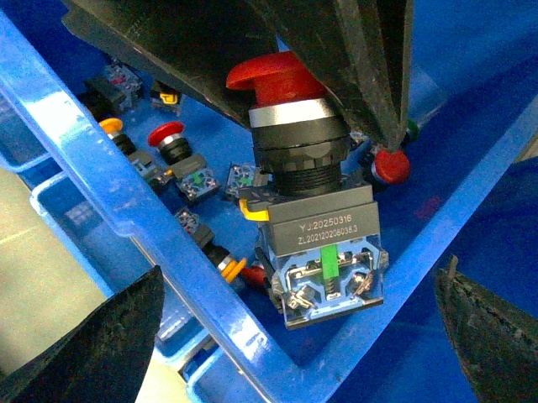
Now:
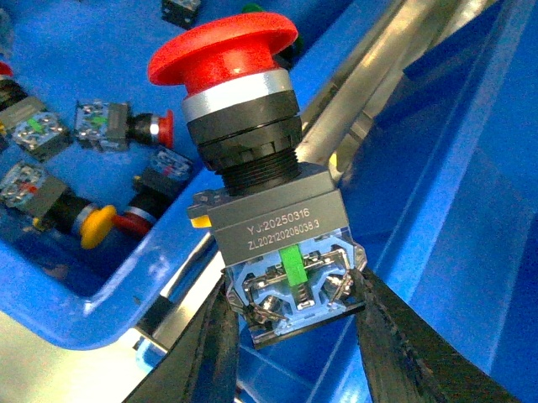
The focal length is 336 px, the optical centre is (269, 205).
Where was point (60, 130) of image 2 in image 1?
[214, 185]
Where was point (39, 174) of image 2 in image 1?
[194, 221]
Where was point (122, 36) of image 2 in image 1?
hidden
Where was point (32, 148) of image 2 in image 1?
[192, 197]
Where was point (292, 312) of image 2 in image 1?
moved
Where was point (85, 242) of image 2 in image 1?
hidden
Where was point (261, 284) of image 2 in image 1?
moved
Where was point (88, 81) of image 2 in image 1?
[235, 143]
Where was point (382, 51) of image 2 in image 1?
hidden
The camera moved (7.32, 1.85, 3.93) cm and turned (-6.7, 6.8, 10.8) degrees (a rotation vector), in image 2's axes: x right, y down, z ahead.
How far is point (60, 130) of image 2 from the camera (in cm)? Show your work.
Match in image 1: (214, 185)
Lens distortion: small
With the camera's turn undone = (214, 185) rotated by (6.7, -6.8, -10.8) degrees = (165, 159)
Disparity in x = 165 − 60 = 105 px
Pixels from centre = 165 − 269 = -104 px
Depth = (focal length × move right − pixels from centre × move ahead) ÷ disparity = (336 × 7.32 − (-104) × 3.93) ÷ 105 = (2459.52 − (-408.72)) ÷ 105 = 2868.24 ÷ 105 = 27.3 cm
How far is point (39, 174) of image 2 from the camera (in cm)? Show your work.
Match in image 1: (194, 221)
Lens distortion: small
With the camera's turn undone = (194, 221) rotated by (6.7, -6.8, -10.8) degrees = (152, 200)
Disparity in x = 152 − 39 = 113 px
Pixels from centre = 152 − 269 = -117 px
Depth = (focal length × move right − pixels from centre × move ahead) ÷ disparity = (336 × 7.32 − (-117) × 3.93) ÷ 113 = (2459.52 − (-459.81)) ÷ 113 = 2919.33 ÷ 113 = 25.8 cm
